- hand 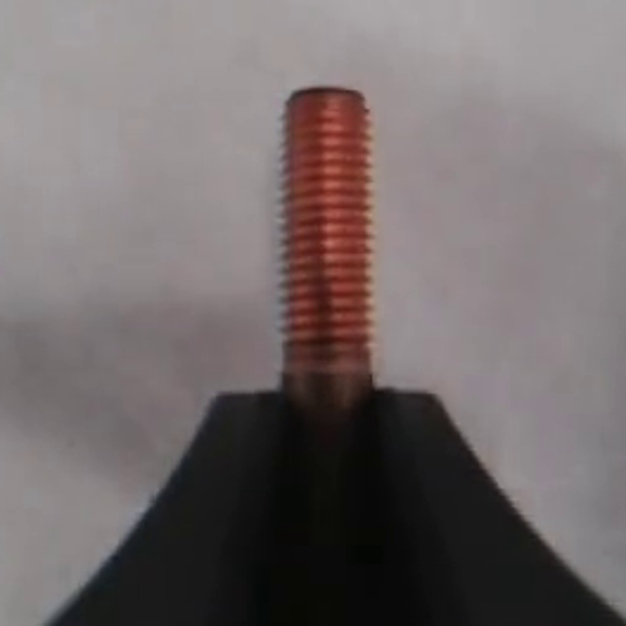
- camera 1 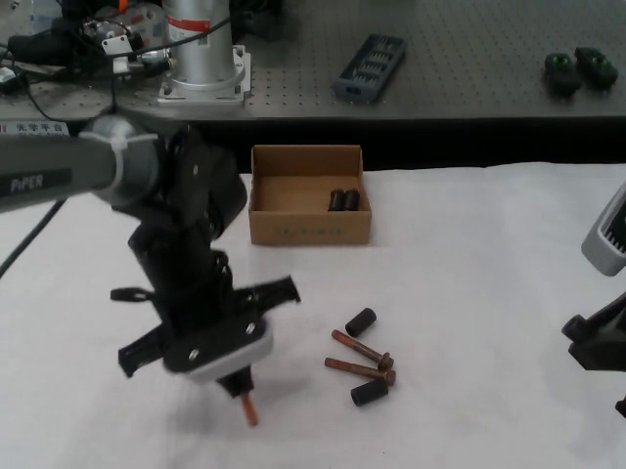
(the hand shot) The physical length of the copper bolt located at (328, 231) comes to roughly 27 mm.
